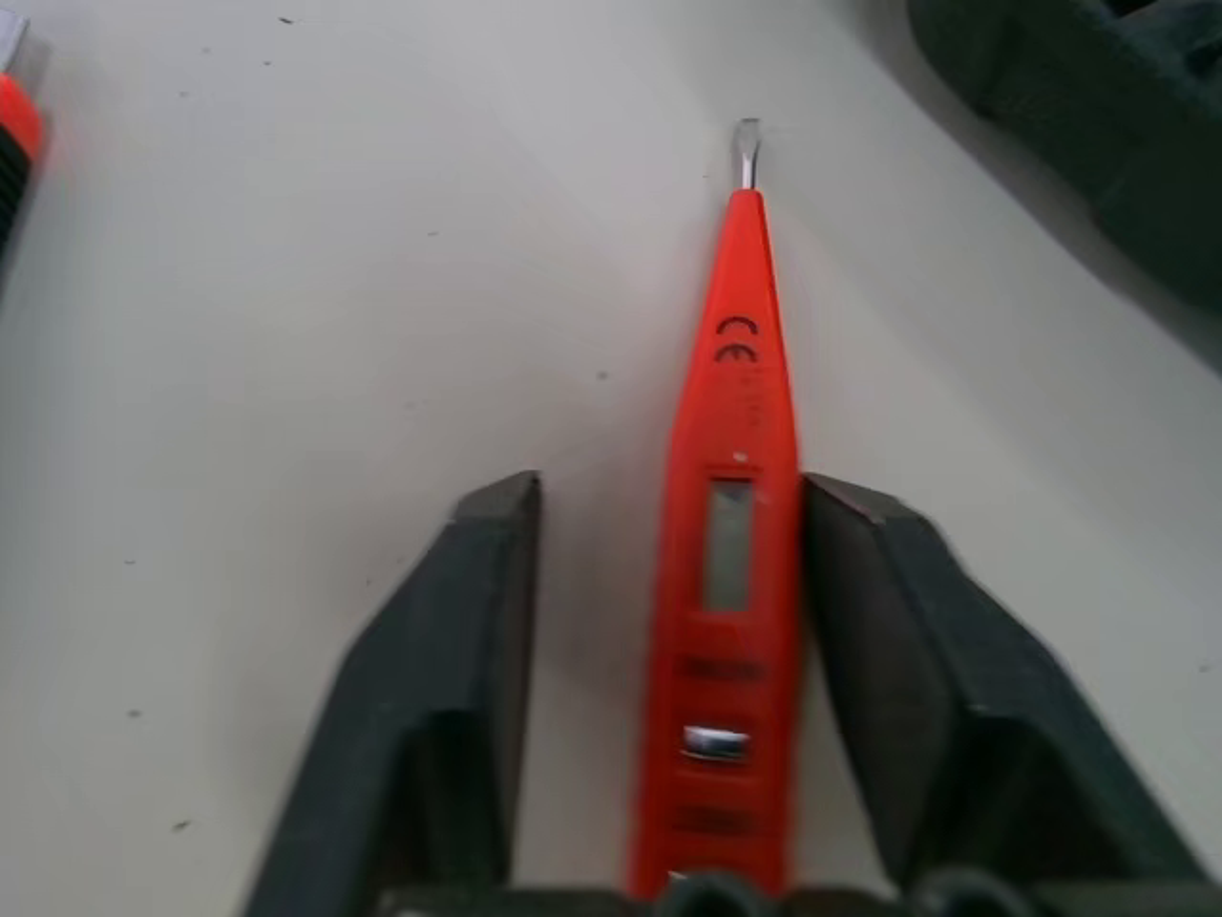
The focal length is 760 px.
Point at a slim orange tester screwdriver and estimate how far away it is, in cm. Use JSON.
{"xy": [722, 654], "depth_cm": 8.7}
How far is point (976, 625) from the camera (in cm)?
6.6
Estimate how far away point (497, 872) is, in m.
0.071
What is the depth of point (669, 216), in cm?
11.6
